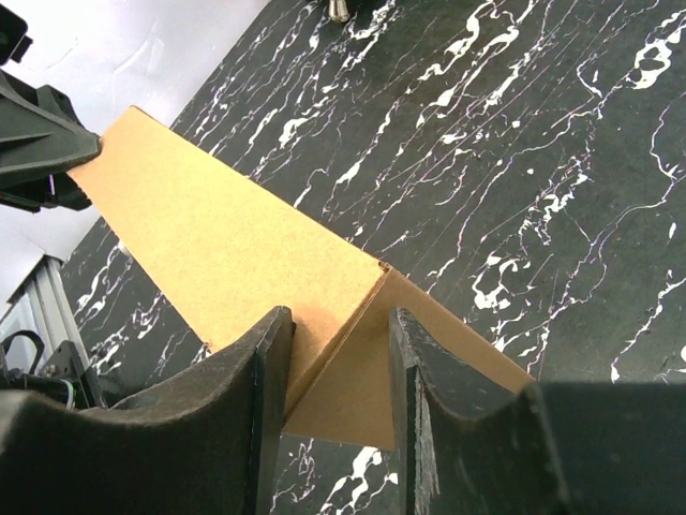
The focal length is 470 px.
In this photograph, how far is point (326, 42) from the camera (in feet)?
1.856

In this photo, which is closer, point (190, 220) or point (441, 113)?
point (190, 220)

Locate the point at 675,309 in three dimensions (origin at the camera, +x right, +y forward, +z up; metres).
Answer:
(0.185, 0.248, -0.029)

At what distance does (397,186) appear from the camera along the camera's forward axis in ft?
1.322

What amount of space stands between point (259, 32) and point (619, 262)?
592 mm

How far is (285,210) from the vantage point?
0.585 ft

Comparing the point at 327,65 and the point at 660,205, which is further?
the point at 327,65

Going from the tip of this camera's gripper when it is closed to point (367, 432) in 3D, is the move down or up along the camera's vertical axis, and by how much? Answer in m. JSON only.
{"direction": "down", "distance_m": 0.045}

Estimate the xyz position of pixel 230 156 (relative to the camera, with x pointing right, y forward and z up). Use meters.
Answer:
(-0.136, 0.574, 0.123)

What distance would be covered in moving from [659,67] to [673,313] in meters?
0.182

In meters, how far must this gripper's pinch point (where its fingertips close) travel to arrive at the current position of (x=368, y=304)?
0.012

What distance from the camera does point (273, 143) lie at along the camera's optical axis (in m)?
0.535

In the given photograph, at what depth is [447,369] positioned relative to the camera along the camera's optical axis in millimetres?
90

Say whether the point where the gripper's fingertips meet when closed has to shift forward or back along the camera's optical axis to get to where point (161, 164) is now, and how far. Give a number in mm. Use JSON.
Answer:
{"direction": "forward", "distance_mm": 102}

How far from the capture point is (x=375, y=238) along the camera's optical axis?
39.1 cm

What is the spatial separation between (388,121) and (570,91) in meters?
0.163

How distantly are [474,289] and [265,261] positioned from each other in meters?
0.193

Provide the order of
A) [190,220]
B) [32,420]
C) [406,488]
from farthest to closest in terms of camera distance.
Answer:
[190,220] > [406,488] > [32,420]

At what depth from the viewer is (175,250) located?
207 mm

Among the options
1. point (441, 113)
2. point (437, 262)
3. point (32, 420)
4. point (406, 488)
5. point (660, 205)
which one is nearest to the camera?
point (32, 420)

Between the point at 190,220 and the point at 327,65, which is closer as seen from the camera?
the point at 190,220

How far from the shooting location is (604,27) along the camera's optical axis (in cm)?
35.3

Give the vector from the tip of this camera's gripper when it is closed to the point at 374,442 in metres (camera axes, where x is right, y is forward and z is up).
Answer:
(0.013, 0.026, -0.051)

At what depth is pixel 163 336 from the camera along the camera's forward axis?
1.623ft

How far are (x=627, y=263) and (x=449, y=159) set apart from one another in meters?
0.163

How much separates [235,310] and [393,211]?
244 millimetres

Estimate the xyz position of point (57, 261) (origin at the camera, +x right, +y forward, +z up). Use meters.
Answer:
(-0.444, 0.739, -0.006)
